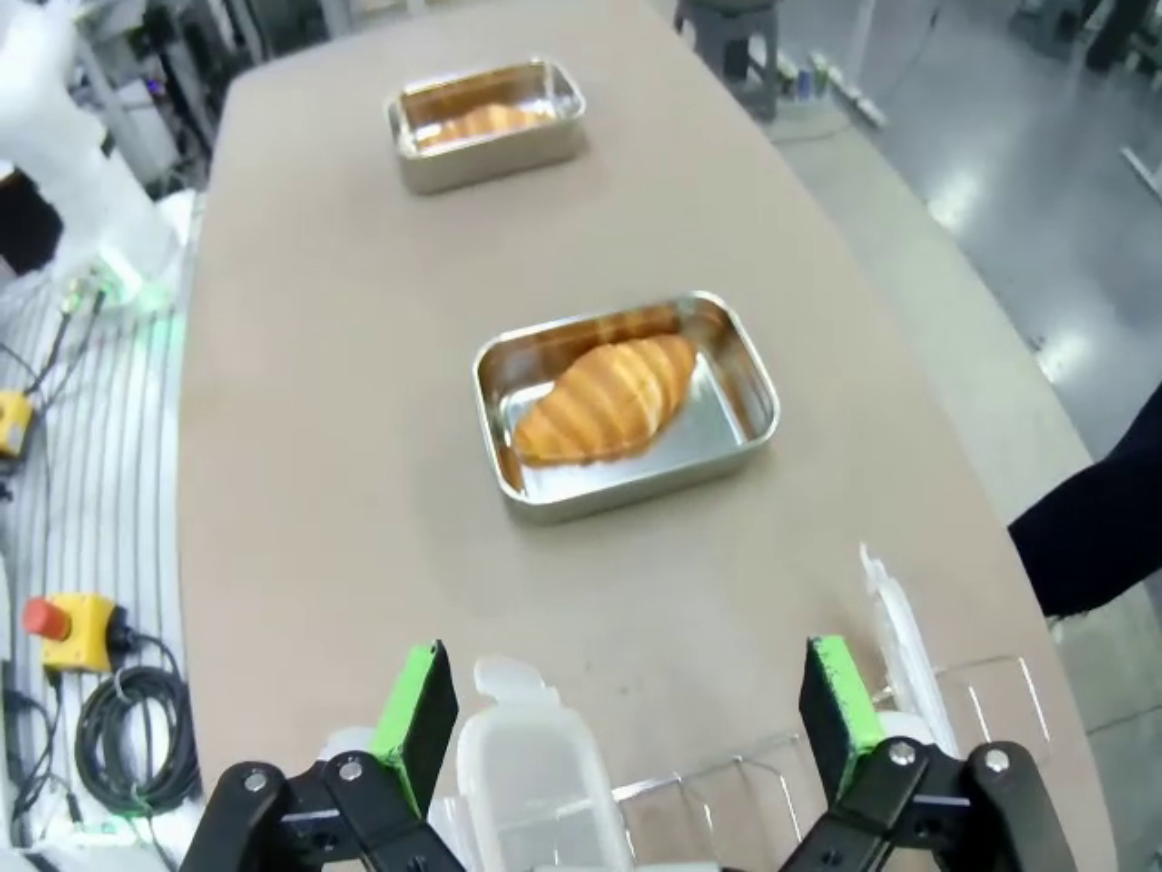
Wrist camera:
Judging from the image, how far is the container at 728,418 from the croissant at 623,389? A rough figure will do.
About 9 centimeters apart.
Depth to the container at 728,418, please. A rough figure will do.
Estimated at 46 centimeters.
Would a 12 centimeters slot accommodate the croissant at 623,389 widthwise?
Yes
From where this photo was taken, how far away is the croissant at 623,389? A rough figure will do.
Roughly 43 centimeters.
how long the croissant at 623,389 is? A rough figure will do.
It measures roughly 11 centimeters.
